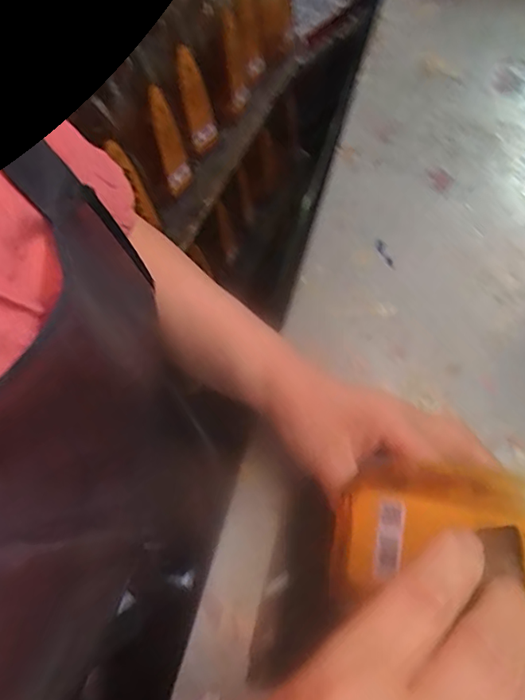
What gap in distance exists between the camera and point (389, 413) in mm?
329

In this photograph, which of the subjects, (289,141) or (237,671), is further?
(289,141)

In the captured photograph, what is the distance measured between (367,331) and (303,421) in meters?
0.169

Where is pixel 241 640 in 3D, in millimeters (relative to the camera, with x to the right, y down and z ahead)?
(-13, 180, 339)

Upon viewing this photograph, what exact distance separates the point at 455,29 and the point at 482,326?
57.2 cm

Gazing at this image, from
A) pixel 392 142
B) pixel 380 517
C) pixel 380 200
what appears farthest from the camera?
pixel 392 142

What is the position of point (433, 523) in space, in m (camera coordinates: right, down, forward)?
(0.079, 0.080, 0.252)

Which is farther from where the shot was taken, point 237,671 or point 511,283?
point 511,283

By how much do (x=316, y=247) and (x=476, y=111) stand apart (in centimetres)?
31.6

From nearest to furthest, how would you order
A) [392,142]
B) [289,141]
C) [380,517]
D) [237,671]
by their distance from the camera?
[380,517], [237,671], [392,142], [289,141]

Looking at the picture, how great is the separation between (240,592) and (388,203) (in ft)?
1.372

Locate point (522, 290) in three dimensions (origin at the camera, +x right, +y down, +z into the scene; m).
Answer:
(0.243, -0.055, 0.511)

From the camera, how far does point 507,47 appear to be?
771mm

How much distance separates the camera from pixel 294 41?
2.889 ft

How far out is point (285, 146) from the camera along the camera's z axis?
1.084m

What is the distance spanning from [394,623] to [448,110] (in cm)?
67.0

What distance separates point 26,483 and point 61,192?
15.3cm

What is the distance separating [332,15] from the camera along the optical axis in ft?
4.525

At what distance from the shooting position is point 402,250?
21.35 inches

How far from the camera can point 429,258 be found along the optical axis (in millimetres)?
536

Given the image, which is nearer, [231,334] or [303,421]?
[303,421]

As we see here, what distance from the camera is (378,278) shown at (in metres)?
0.523

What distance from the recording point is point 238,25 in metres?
0.724
